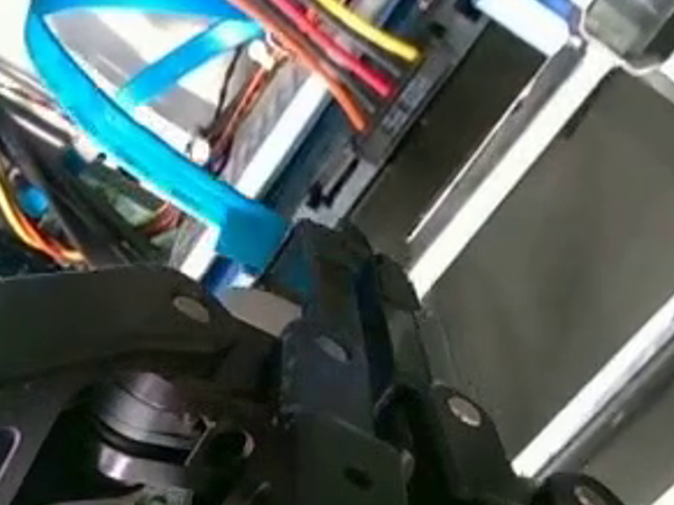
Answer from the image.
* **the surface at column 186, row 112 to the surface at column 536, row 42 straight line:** 178 millimeters
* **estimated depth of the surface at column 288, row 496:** 84 millimeters
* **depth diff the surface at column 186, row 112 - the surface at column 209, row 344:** 212 millimeters
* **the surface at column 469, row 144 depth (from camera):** 180 millimeters
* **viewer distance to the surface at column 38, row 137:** 271 millimeters
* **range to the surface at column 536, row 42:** 163 millimeters
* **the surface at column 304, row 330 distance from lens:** 119 millimeters
